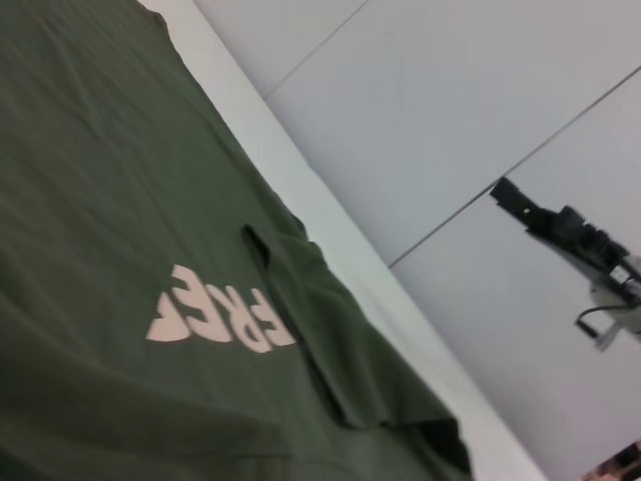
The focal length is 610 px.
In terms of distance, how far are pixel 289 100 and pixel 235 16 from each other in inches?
7.92

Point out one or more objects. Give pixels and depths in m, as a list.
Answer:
- shirt (130, 261): 0.292 m

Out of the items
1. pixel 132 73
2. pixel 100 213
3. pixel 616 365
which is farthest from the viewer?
pixel 616 365

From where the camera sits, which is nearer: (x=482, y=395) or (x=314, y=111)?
(x=482, y=395)

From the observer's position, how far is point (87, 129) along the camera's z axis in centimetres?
36.0

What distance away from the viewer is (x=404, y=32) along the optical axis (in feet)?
3.230

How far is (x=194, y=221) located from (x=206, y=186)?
0.243 ft

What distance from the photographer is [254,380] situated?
314 mm

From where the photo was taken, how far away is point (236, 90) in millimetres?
886

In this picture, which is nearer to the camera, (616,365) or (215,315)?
(215,315)

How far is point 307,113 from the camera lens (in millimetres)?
1031

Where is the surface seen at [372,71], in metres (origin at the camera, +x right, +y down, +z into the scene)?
(0.095, -0.282, 0.997)

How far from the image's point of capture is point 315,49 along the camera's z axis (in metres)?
1.041

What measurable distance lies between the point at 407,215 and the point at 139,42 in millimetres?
486

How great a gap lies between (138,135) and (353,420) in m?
0.238

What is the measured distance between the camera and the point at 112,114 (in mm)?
412

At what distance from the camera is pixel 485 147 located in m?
0.913

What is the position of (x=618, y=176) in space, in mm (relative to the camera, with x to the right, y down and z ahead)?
(416, -92, 841)
